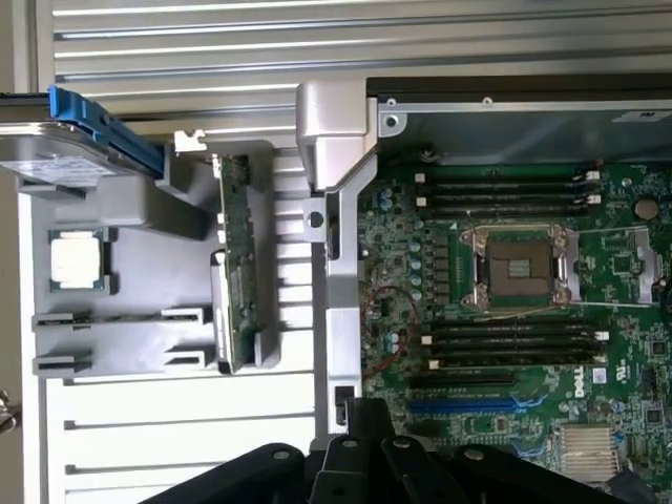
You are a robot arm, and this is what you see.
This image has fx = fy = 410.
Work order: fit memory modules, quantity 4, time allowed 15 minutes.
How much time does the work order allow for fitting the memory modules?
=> The work order allows 15 minutes.
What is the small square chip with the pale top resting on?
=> It is resting in the grey holder on the left side.
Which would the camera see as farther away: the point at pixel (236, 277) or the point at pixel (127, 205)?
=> the point at pixel (236, 277)
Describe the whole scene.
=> An open computer chassis with a green motherboard is on the right, and a grey holder with computer parts is on the left. Both are on a slatted metal surface. Black gripper fingers reach in from the bottom edge.
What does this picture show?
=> It shows a view from above of an open Dell computer beside a grey holder of parts, with a black gripper at the bottom.
